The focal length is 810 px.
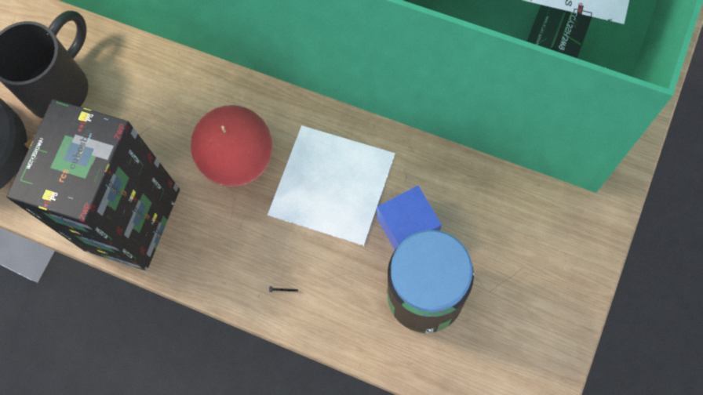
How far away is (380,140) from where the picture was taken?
810mm

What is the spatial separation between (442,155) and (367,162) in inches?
2.94

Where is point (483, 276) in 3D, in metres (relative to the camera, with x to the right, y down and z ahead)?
(0.124, 0.074, 0.764)

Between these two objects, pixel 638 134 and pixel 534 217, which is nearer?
pixel 638 134

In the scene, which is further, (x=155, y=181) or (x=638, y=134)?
(x=155, y=181)

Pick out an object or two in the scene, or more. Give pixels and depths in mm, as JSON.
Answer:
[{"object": "box", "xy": [96, 184], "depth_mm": 625}, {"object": "jar", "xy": [429, 280], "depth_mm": 648}, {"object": "cube", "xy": [406, 215], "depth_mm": 740}, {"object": "tile", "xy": [332, 185], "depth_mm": 795}]

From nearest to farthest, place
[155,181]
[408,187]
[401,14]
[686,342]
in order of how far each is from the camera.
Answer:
1. [401,14]
2. [155,181]
3. [408,187]
4. [686,342]

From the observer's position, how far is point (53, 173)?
629 mm

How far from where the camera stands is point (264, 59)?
802 mm

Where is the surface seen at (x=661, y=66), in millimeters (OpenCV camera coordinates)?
(247, -105, 647)

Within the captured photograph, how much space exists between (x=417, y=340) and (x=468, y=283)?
0.124m

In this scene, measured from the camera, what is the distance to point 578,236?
772mm

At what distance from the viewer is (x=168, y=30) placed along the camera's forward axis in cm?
83.1

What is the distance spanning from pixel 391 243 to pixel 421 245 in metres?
0.119

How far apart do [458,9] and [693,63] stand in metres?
1.185

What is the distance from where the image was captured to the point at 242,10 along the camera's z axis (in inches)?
28.38

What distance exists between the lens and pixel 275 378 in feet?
5.419

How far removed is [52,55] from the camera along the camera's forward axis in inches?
32.81
